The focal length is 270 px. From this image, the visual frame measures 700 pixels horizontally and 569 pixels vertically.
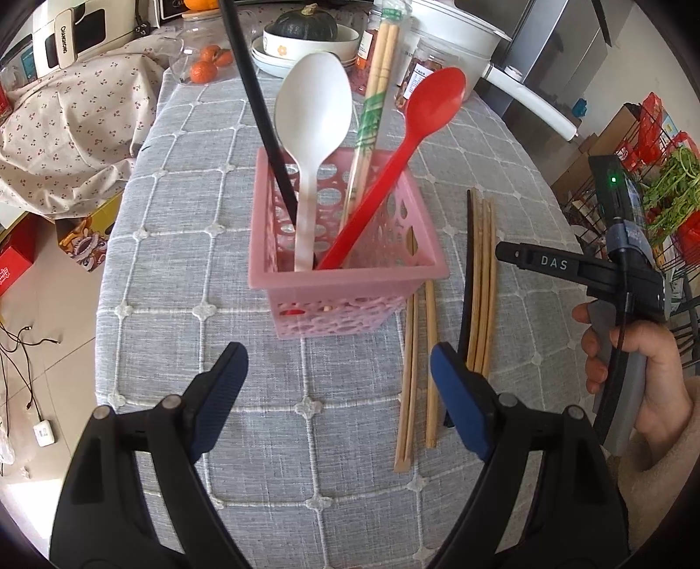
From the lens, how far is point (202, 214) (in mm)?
205

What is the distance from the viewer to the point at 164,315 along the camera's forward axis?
0.166 m

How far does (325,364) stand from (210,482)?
0.118m

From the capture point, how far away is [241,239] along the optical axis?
0.203 meters

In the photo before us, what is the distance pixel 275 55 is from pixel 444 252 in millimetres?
348

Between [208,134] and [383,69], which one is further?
[208,134]

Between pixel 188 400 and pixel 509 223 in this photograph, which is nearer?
pixel 188 400

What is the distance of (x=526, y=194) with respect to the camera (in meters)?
0.304

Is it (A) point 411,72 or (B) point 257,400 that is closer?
(B) point 257,400

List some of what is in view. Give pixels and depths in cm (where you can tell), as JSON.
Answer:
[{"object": "black stick", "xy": [258, 114], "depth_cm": 9.4}, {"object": "grey checked tablecloth", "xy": [183, 272], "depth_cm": 18.2}, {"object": "white spoon", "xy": [313, 114], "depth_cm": 10.6}, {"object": "green squash", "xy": [306, 31]}, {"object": "pink perforated basket", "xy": [345, 280], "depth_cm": 9.4}, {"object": "red spoon", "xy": [406, 145], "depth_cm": 11.8}]

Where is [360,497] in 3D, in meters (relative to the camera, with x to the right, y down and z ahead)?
(0.015, 0.149, 0.134)

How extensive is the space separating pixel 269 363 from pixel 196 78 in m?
0.402

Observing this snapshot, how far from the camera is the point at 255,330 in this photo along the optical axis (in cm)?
17.5

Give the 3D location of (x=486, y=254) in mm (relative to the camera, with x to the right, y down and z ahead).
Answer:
(145, -20, 234)

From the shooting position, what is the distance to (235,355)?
95 mm

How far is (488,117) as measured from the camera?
15.06 inches

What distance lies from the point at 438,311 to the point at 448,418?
85mm

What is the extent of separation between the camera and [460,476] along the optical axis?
0.146m
